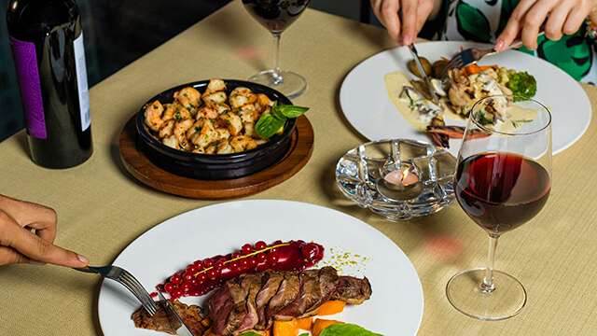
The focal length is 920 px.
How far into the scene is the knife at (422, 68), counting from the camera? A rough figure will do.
44 inches
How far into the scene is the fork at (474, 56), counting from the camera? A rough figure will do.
44 inches
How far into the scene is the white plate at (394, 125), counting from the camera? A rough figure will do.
41 inches
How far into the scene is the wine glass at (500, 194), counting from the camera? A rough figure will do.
31 inches
